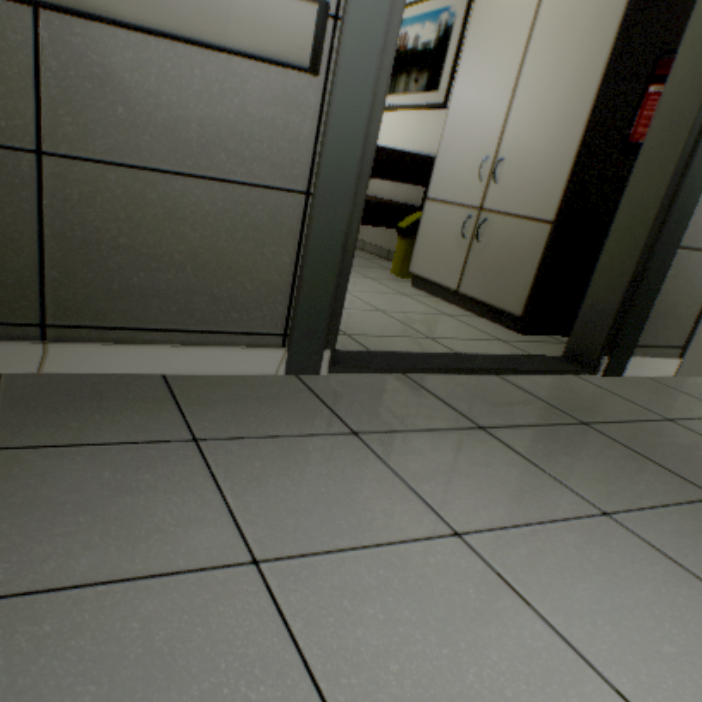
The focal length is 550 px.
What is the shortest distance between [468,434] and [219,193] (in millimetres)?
1117

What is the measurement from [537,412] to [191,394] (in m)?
1.33

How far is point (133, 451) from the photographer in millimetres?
1311

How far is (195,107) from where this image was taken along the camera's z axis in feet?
5.34

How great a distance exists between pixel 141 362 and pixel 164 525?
83cm

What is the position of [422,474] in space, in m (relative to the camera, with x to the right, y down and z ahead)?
(0.19, 0.35, 1.53)

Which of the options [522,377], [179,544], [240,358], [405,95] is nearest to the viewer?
[179,544]

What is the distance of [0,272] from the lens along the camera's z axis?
4.93 ft

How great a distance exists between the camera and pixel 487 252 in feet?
12.1

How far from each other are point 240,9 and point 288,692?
165 centimetres

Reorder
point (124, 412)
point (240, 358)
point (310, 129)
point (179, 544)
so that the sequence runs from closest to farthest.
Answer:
point (179, 544), point (124, 412), point (310, 129), point (240, 358)

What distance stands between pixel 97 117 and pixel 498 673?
1627 mm

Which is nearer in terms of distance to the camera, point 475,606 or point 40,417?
point 475,606

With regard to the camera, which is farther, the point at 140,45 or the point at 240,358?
the point at 240,358

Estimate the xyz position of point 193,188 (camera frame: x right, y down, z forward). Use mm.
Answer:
(-491, -491, 1695)

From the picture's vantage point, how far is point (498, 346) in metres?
3.12

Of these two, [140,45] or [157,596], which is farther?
[140,45]

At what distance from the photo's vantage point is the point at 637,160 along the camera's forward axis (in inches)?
110

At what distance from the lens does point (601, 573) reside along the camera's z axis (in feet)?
4.14

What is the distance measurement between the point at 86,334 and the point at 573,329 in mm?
2376

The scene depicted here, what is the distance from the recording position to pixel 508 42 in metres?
3.63

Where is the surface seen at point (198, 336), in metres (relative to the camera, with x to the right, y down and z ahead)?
(-0.53, -0.05, 1.86)

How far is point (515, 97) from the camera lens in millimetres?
3560
